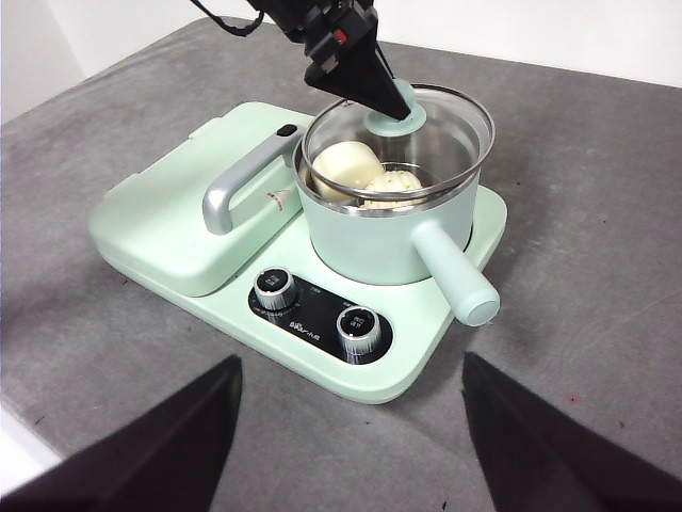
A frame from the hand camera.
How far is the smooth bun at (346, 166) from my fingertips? 31.0 centimeters, roughly.
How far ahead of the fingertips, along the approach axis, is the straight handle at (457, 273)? 19.4 centimeters in the pointing direction.
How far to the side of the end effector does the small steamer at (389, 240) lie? I'd say 3.0 centimeters to the right.
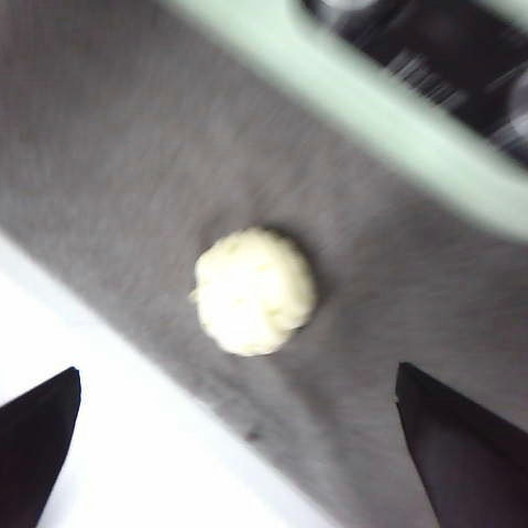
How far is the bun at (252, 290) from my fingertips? 8.7 centimeters, roughly.
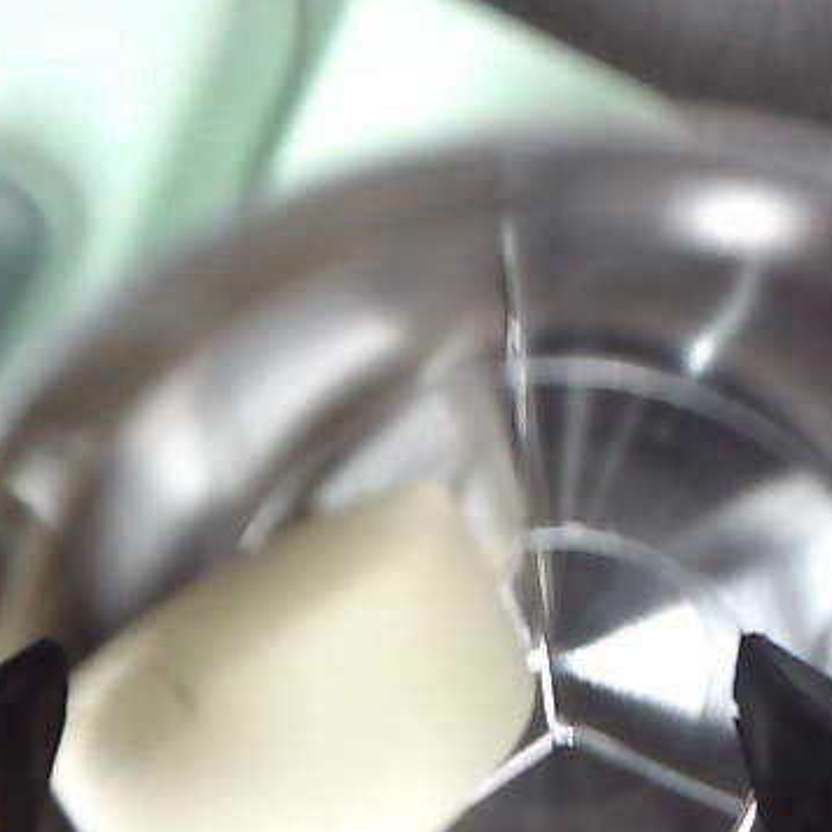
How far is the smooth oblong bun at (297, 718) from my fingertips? 1.4 centimeters, roughly.
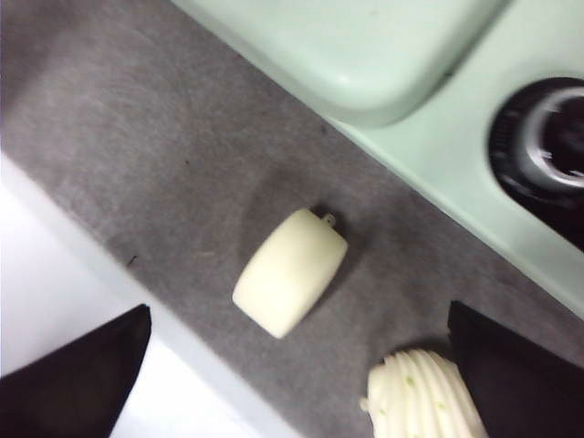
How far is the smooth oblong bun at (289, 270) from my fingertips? 6.9 centimeters, roughly.
